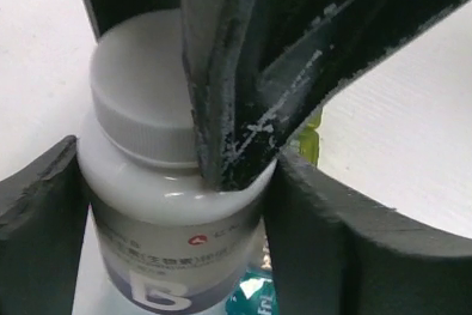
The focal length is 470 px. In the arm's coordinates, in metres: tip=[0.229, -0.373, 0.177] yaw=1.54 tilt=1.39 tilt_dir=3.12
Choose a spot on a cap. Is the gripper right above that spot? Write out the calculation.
Cap: at (139, 82)
Spot straight below the gripper: (175, 146)
Gap right in the image ≈ -0.005 m
Gap up in the image ≈ -0.008 m, after correcting for the viewing angle (in raw pixels, the point is above the landing spot)
Image right, in the arm's axes = (cos(yaw), sin(yaw)) = (cos(1.54), sin(1.54)) = (0.031, 1.000)
Image up, in the arm's axes = (-sin(yaw), cos(yaw)) = (-1.000, 0.031)
Move = gap right × image right + gap up × image up = -0.005 × (0.031, 1.000) + (-0.008) × (-1.000, 0.031) = (0.008, -0.005) m
New position = tip + move = (0.229, -0.373) + (0.008, -0.005) = (0.237, -0.378) m
Distance to move = √(0.008² + (-0.005)²) = 0.009 m
Lined up (within 0.02 m)? 0.009 < 0.02, so yes
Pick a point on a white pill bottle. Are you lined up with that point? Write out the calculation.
White pill bottle: at (178, 240)
Spot straight below the gripper: (175, 146)
Gap right in the image ≈ 0.002 m
Gap up in the image ≈ -0.034 m
Image right, in the arm's axes = (cos(yaw), sin(yaw)) = (cos(1.54), sin(1.54)) = (0.031, 1.000)
Image up, in the arm's axes = (-sin(yaw), cos(yaw)) = (-1.000, 0.031)
Move = gap right × image right + gap up × image up = 0.002 × (0.031, 1.000) + (-0.034) × (-1.000, 0.031) = (0.034, 0.001) m
New position = tip + move = (0.229, -0.373) + (0.034, 0.001) = (0.263, -0.372) m
Distance to move = √(0.034² + 0.001²) = 0.034 m
Lined up (within 0.02 m)? 0.034 ≥ 0.02, so no
